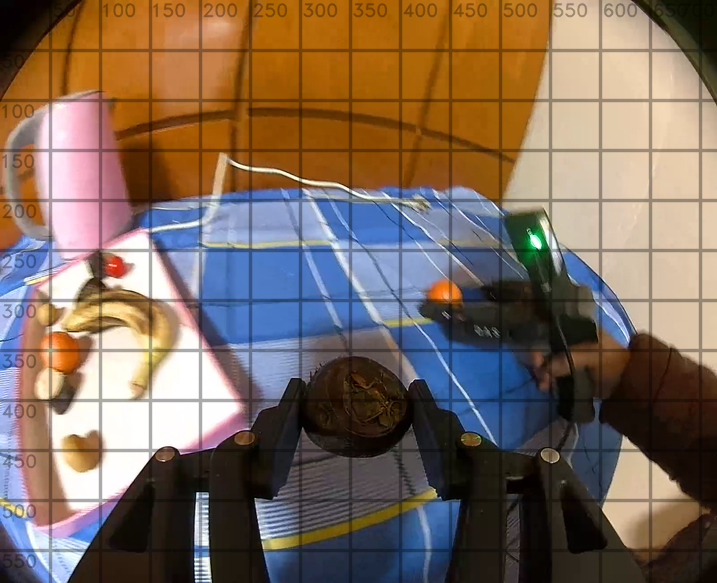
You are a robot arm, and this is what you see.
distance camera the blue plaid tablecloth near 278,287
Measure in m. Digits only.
0.273
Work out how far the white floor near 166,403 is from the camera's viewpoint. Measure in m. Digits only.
0.152
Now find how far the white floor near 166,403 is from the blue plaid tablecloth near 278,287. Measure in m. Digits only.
0.160
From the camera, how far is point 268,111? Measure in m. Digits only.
0.386
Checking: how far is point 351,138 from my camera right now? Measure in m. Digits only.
0.480
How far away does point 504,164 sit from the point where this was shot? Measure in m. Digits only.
0.648
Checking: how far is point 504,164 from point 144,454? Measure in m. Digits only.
0.948
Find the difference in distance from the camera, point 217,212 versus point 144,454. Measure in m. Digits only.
0.254
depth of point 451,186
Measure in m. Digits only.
0.647
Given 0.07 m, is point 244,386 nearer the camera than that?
no
